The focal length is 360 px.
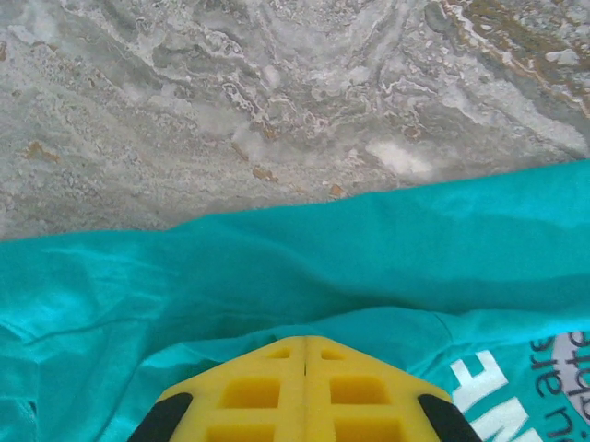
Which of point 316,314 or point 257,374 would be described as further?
point 316,314

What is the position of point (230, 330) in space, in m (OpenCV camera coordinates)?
(-0.027, 0.043, 0.143)

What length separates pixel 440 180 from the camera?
0.554ft

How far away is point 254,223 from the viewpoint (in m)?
0.15

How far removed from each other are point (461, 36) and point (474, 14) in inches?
0.51

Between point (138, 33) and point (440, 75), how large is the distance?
140 millimetres

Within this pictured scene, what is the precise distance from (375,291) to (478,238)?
0.173 feet

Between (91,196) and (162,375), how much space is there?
3.24 inches

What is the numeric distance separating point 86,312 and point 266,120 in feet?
0.35

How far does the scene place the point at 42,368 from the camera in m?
0.14

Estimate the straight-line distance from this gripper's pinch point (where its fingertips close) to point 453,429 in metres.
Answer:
0.04

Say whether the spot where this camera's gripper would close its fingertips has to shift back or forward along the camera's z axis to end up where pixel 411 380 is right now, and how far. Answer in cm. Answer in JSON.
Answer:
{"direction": "back", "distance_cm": 2.5}

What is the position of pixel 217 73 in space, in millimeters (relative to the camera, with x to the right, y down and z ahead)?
(-37, -67, 162)

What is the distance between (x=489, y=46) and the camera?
17.2 cm

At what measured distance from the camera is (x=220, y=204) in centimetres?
16.1

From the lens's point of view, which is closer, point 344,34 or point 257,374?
point 257,374

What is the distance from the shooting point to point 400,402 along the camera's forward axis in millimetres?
61

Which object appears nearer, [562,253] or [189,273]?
[189,273]

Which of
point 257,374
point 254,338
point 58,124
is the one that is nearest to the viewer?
point 257,374

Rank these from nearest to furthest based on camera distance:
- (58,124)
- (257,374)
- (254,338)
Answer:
(257,374) < (254,338) < (58,124)

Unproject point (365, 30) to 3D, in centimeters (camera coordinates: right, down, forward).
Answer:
(3.1, -8.9, 16.8)

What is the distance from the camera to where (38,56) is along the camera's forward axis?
0.514ft

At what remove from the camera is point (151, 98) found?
0.525ft

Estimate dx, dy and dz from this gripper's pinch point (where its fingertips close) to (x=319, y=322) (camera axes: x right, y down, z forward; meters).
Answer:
(0.006, 0.004, 0.046)

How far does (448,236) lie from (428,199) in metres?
0.02

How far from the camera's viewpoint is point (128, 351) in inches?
5.27

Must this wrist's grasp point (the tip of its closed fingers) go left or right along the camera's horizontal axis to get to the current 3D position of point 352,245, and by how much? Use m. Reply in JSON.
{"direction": "right", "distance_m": 0.022}
